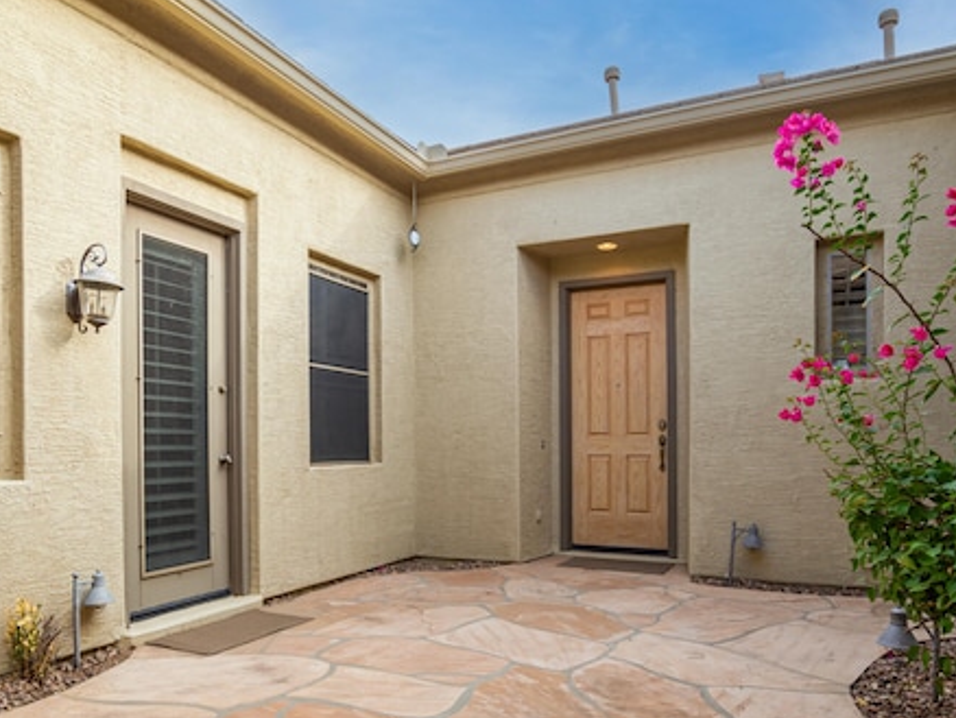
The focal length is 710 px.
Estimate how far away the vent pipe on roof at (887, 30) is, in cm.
527.3
